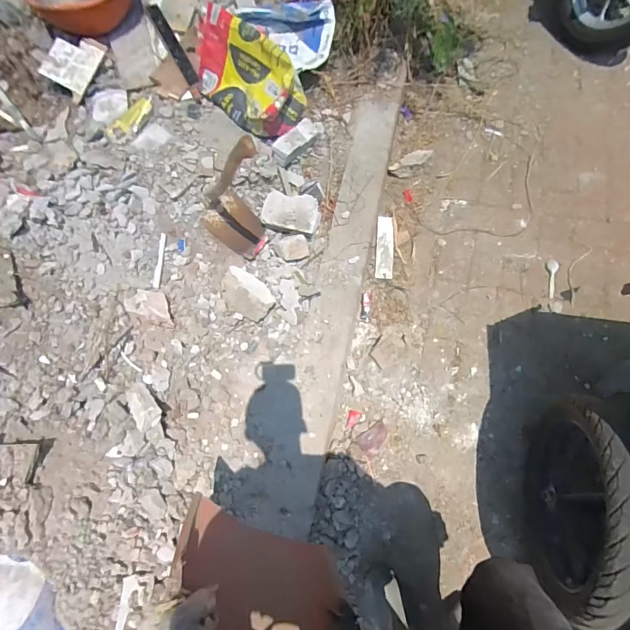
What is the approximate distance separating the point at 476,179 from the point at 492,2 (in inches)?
39.87

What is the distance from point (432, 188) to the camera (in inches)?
62.35

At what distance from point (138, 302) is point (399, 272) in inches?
35.67

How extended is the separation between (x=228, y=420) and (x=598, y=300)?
4.137ft

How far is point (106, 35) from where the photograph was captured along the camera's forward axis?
172.4cm

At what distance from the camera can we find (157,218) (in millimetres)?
1484

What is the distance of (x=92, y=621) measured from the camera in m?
1.038

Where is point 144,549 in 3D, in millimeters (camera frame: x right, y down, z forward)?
(-452, 623, 1085)

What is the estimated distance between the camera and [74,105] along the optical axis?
1.583 meters

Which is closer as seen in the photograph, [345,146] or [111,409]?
[111,409]

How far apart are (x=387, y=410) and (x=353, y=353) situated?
0.738ft

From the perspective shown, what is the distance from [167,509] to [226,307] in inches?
25.26

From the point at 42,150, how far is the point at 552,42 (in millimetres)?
2114

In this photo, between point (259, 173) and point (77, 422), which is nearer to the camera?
point (77, 422)

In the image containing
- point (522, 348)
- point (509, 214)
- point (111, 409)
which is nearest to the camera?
point (111, 409)

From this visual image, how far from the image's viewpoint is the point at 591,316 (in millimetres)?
1329

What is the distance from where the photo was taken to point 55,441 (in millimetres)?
1153

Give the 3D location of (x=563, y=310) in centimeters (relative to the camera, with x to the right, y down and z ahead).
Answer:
(81.7, -1.5, 134.5)

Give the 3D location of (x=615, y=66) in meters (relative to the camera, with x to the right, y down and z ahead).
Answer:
(1.258, -1.040, 1.709)

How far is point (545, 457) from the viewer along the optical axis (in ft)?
3.533

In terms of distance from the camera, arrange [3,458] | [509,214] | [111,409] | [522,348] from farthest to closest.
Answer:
[509,214], [522,348], [111,409], [3,458]

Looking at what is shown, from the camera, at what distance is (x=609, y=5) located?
1642 millimetres

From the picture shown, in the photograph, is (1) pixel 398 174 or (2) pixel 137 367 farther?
(1) pixel 398 174
